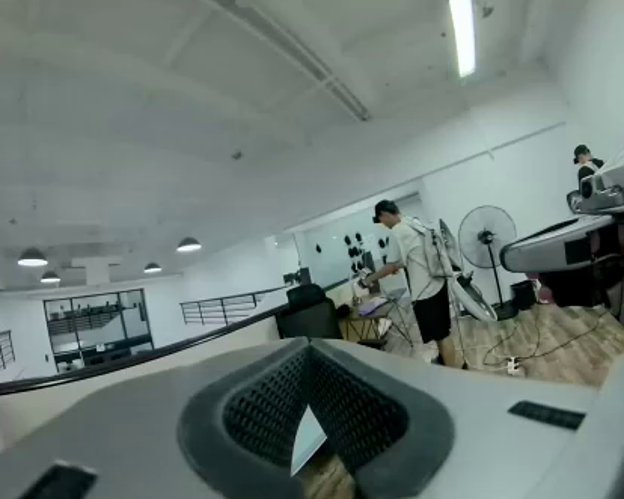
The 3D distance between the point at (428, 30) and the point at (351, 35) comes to 3.1 ft.
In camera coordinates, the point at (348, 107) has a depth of 9.7 ft.
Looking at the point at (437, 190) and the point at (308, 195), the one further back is the point at (308, 195).
